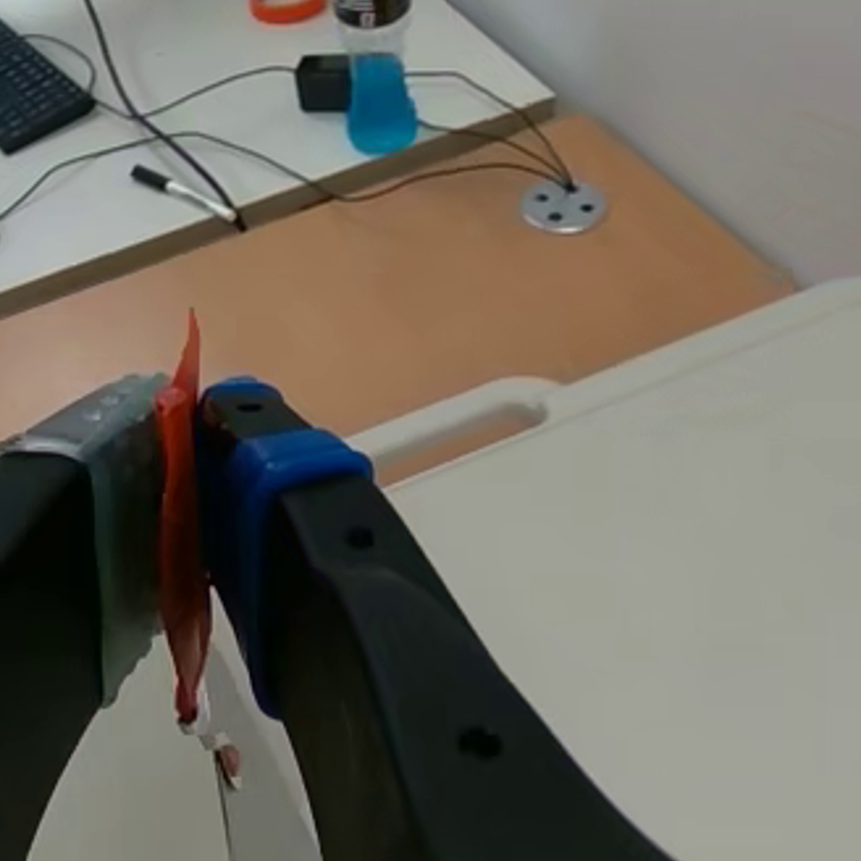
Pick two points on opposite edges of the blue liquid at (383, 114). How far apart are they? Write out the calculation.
Physical size ≈ 9.1 cm
Edge pixels: (383, 56), (383, 153)
Size in the image = 153 - 56 = 97 px
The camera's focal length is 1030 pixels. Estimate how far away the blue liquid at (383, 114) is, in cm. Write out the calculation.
Distance from the camera = focal length * physical size / size in the image = 1030 * 9.1 / 97 = 96.6 cm
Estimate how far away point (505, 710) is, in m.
0.068
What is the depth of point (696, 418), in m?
0.471
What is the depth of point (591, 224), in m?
0.897
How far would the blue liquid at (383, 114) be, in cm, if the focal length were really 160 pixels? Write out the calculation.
Distance from the camera = focal length * physical size / size in the image = 160 * 9.1 / 97 = 15.0 cm
